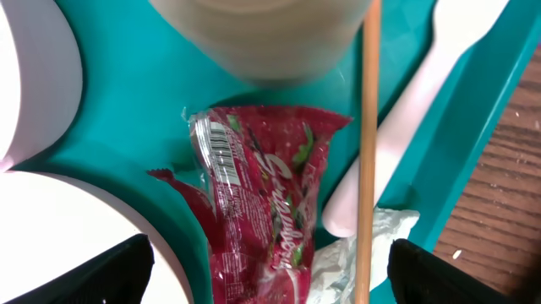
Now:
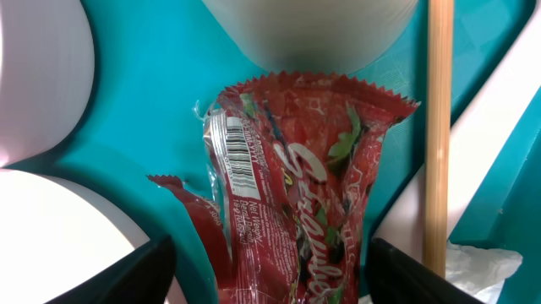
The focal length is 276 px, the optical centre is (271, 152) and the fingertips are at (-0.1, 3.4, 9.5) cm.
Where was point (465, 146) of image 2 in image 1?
[386, 142]
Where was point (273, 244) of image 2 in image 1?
[251, 218]
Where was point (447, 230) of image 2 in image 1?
[374, 201]
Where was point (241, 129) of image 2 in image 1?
[223, 132]
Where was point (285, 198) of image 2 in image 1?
[261, 185]
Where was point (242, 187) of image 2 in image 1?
[224, 175]
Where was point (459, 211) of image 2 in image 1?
[382, 187]
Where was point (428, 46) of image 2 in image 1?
[363, 68]
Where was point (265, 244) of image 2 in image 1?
[245, 218]
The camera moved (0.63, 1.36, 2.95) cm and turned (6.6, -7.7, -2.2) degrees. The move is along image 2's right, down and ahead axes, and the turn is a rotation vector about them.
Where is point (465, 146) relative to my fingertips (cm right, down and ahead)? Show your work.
Same point in image 1: (386, 142)
Lens distortion: small
With the camera's turn undone = (386, 142) rotated by (-6.6, 7.7, 2.2) degrees = (433, 180)
Disparity in y = 180 − 146 = 34 px
Pixels from centre = 180 − 152 = 28 px
Depth = (focal length × move down − pixels from centre × move ahead) / disparity = (276 × 1.36 − 28 × 2.95) / 34 = (375.36 − 82.6) / 34 = 292.76 / 34 = 8.6 cm
Right of the camera = (x − centre x) × depth / focal length = (465 − 271) × 8.6 / 276 = 6.0 cm
Down from the camera = (y − centre y) × depth / focal length = (146 − 152) × 8.6 / 276 = -0.2 cm
Offset = (right, down, depth) − fingertips = (6.0, -0.2, 8.6) − (-0.1, 3.4, 9.5) = (6.1, -3.6, -0.9) cm
If I closed now, would that point be between the fingertips? no
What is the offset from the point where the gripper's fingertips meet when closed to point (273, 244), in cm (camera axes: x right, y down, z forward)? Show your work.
Same point in image 1: (251, 218)
Lens distortion: small
With the camera's turn undone = (251, 218) rotated by (-6.6, 7.7, 2.2) degrees = (285, 253)
Disparity in x = 285 − 273 = 12 px
Pixels from centre = 285 − 271 = 14 px
Depth = (focal length × move right − pixels from centre × move ahead) / disparity = (276 × 0.63 − 14 × 2.95) / 12 = (173.88 − 41.3) / 12 = 132.58 / 12 = 11.0 cm
Right of the camera = (x − centre x) × depth / focal length = (273 − 271) × 11.0 / 276 = 0.1 cm
Down from the camera = (y − centre y) × depth / focal length = (244 − 152) × 11.0 / 276 = 3.7 cm
Offset = (right, down, depth) − fingertips = (0.1, 3.7, 11.0) − (-0.1, 3.4, 9.5) = (0.2, 0.3, 1.5) cm
If I closed now, would that point be between the fingertips? maybe
